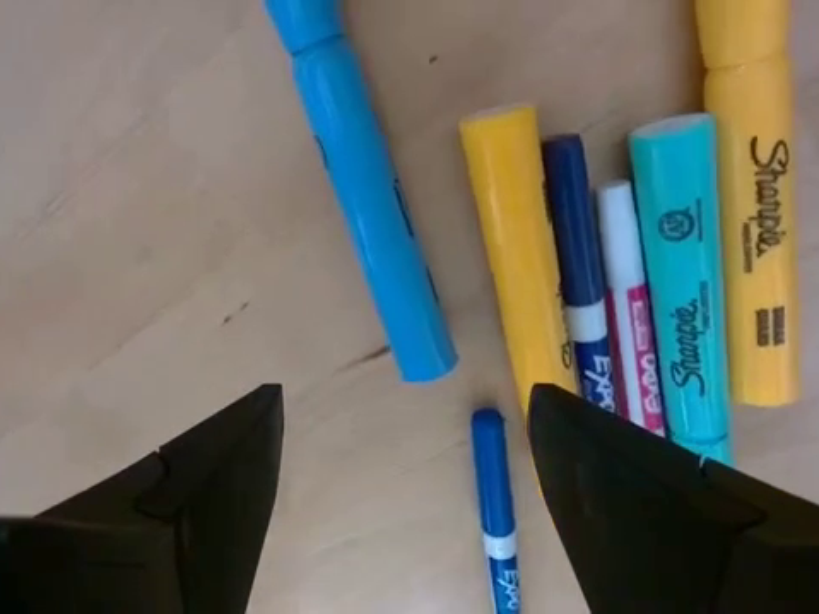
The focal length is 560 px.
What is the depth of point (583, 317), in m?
0.16
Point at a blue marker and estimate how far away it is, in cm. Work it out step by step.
Location: (330, 84)
Opposite edges: (338, 194), (394, 173)
Apparent size = √((394 − 338)² + (194 − 173)²) = 60 px
Actual size ≈ 1.5 cm
Depth = focal length × actual size / apparent size = 560 × 1.5 / 60 = 14.0 cm
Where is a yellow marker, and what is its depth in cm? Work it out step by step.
Location: (498, 132)
Opposite edges: (489, 263), (555, 252)
Apparent size = √((555 − 489)² + (263 − 252)²) = 67 px
Actual size ≈ 1.7 cm
Depth = focal length × actual size / apparent size = 560 × 1.7 / 67 = 14.2 cm
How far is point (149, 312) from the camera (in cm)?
17.5
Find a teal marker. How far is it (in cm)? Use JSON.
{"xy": [672, 144], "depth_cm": 13.2}
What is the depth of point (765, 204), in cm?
13.4
